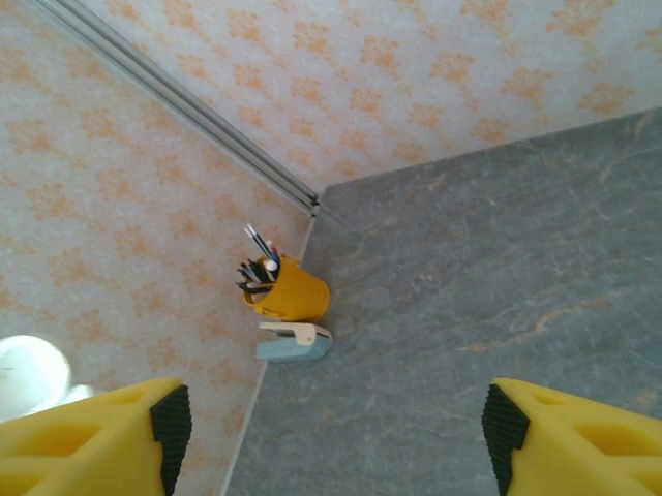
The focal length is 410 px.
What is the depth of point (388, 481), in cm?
48.1
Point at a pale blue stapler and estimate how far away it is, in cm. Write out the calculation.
Pixel: (304, 341)
Endpoints: (294, 322), (294, 360)
Apparent size = 360 - 322 = 38 px
True size: about 5.8 cm
Distance = focal length * true size / apparent size = 410 * 5.8 / 38 = 62.6 cm
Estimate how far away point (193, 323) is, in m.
0.71
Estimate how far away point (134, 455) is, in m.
0.07
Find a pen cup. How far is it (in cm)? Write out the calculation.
Pixel: (297, 299)
Endpoints: (271, 316), (311, 275)
Apparent size = sqrt((311 - 271)^2 + (316 - 275)^2) = 57 px
True size: about 9.4 cm
Distance = focal length * true size / apparent size = 410 * 9.4 / 57 = 67.6 cm
